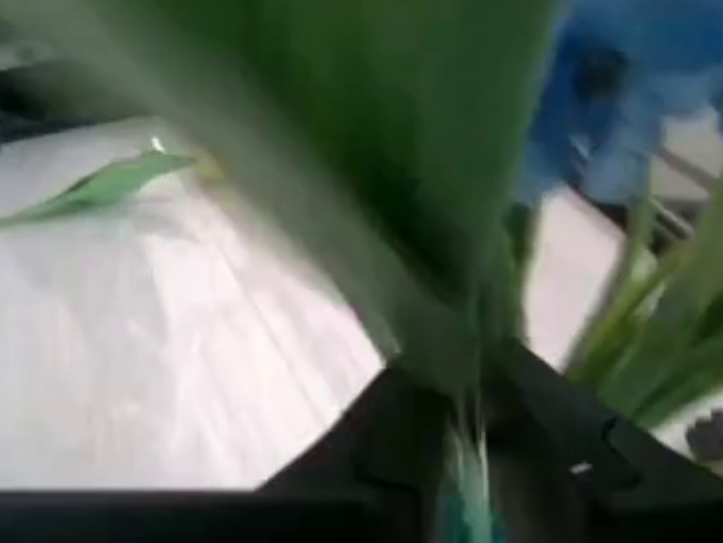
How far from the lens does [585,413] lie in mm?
74

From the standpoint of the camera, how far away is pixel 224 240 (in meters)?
0.438

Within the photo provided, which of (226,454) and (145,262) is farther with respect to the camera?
(145,262)

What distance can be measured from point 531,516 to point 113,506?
0.056 meters

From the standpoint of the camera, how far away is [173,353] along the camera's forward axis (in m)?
0.368

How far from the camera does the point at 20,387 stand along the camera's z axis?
0.354 metres

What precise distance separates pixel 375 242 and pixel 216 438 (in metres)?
0.260

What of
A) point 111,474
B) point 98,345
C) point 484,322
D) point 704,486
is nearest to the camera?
point 704,486

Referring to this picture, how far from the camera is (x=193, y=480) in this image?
311mm

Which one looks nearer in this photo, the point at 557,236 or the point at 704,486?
the point at 704,486

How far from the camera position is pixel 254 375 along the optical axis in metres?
0.356

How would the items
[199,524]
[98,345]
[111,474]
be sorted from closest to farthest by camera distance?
[199,524] < [111,474] < [98,345]

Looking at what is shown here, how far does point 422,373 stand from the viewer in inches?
3.40

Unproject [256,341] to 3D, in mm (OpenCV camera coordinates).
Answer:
(-59, 40, 372)

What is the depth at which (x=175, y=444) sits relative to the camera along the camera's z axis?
326 millimetres

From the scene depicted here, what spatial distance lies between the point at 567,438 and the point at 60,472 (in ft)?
1.011

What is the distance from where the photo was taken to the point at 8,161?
20.06 inches

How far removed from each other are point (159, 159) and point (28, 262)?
0.393 ft

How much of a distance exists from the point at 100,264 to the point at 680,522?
42.3 cm

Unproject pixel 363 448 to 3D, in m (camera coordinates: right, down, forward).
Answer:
(0.000, 0.018, 0.066)

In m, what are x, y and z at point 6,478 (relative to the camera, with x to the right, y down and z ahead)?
(-0.167, 0.098, 0.314)

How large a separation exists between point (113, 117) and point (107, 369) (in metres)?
0.274

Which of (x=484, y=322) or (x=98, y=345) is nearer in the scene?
(x=484, y=322)
